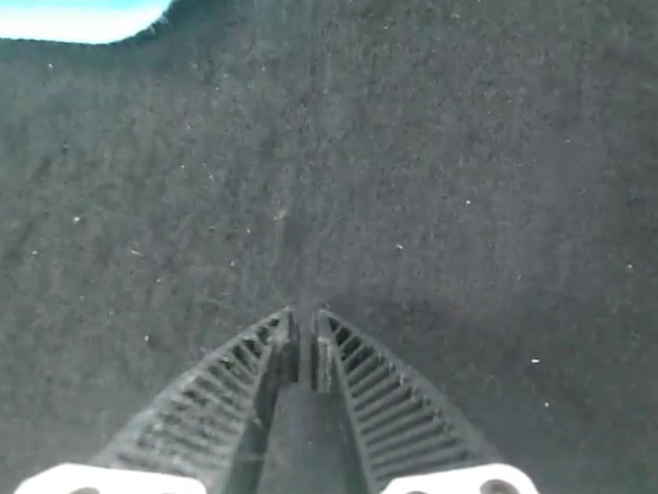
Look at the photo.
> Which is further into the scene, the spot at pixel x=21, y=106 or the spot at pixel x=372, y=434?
the spot at pixel x=21, y=106
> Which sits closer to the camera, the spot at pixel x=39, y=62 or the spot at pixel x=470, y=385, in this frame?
the spot at pixel x=470, y=385
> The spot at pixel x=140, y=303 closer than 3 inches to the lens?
no
